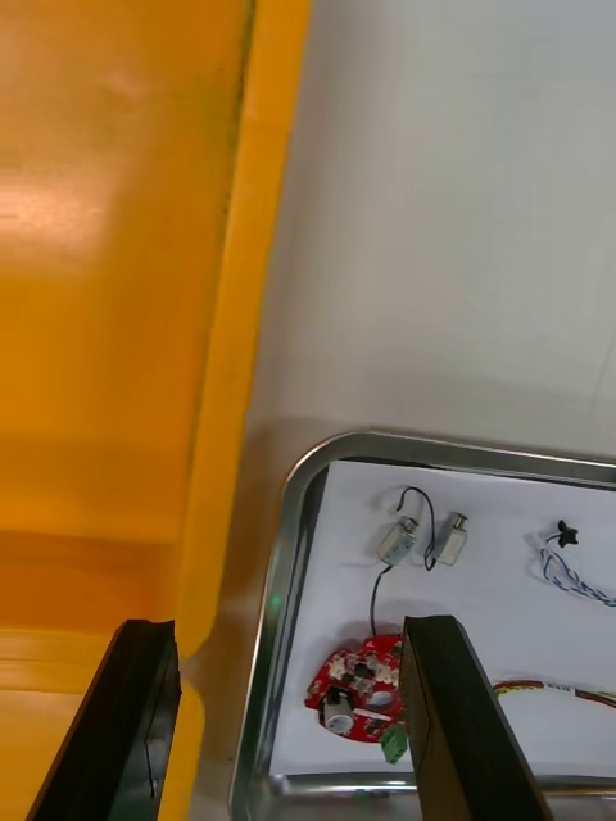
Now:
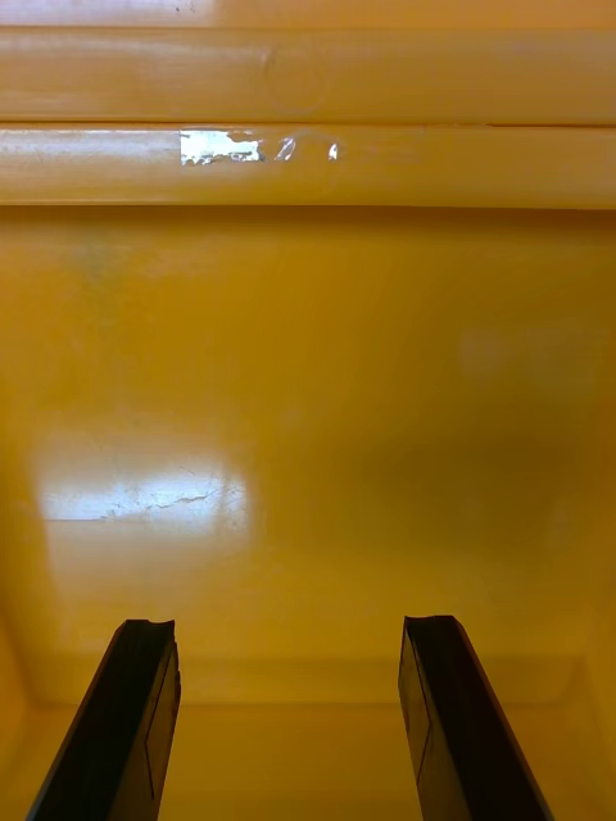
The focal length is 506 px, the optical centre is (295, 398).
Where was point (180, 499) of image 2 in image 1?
out of view
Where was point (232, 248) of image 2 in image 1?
out of view
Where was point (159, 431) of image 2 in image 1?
out of view
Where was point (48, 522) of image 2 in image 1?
out of view
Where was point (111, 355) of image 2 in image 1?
out of view
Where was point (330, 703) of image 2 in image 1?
out of view
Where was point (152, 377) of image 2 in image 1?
out of view
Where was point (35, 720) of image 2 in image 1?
out of view
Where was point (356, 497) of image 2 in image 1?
out of view
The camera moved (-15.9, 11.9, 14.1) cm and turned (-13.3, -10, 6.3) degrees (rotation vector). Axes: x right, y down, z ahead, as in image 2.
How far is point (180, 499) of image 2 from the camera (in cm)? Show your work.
In image 1: out of view, so can't triangulate
Depth by eye ~ 21.8 cm
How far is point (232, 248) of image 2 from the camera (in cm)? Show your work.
In image 1: out of view, so can't triangulate
Depth by eye ~ 17.0 cm
